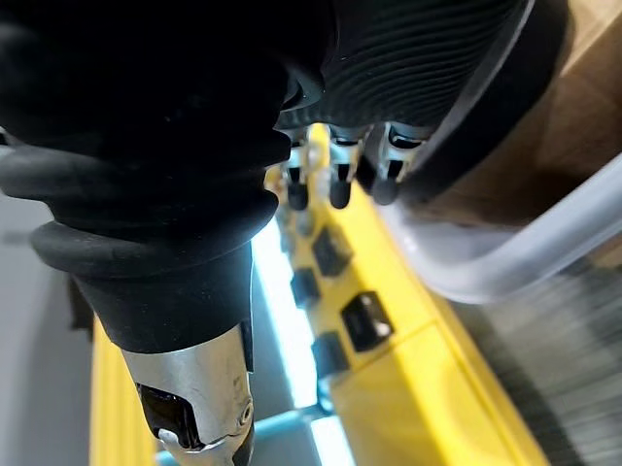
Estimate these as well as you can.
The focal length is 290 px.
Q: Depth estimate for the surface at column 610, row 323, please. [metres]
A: 0.443 metres
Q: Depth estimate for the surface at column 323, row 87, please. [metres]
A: 0.064 metres
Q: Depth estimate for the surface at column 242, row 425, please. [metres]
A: 0.089 metres
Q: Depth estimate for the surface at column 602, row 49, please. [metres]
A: 0.132 metres
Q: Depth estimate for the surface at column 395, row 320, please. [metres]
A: 0.556 metres
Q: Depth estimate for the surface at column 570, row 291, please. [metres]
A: 0.489 metres
